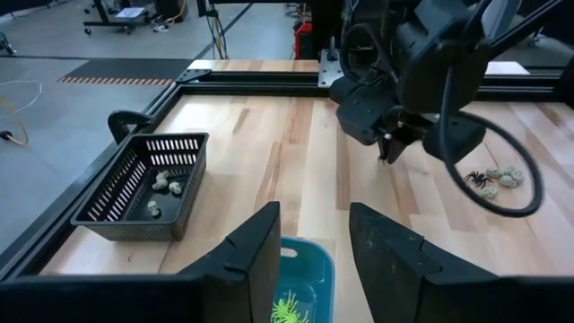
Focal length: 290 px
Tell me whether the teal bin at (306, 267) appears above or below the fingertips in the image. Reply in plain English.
In the image, the teal bin at (306, 267) is below the fingertips.
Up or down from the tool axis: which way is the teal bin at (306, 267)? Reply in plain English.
The gripper should go down.
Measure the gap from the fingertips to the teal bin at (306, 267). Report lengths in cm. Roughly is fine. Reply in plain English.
The teal bin is 18 cm away.
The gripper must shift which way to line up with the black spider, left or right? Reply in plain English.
My answer: right.
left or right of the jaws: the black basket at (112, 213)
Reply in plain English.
Left, no doubt.
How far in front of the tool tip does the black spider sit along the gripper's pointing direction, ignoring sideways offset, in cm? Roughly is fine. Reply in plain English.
Approx. 25 cm.
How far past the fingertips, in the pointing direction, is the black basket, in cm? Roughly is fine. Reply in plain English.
Estimated 20 cm.
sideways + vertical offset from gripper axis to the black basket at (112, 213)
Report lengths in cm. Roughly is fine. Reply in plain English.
Shift 22 cm left and 12 cm down.
